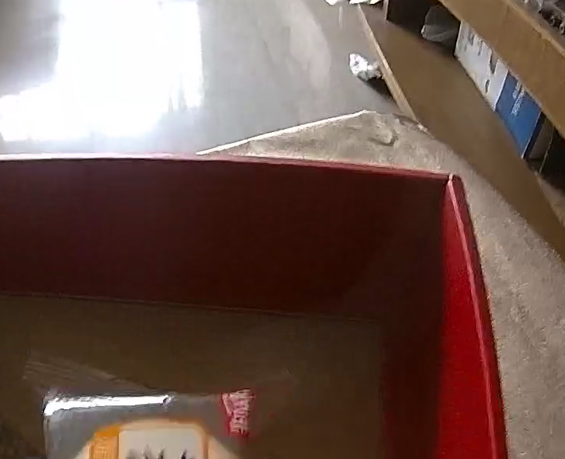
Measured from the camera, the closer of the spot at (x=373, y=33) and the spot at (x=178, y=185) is the spot at (x=178, y=185).
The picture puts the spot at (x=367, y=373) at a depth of 20.1cm.
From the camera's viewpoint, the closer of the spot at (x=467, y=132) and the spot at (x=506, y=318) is the spot at (x=506, y=318).
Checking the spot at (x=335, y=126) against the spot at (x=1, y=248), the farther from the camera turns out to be the spot at (x=335, y=126).
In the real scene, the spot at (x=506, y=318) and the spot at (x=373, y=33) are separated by 59.8cm, point to point.
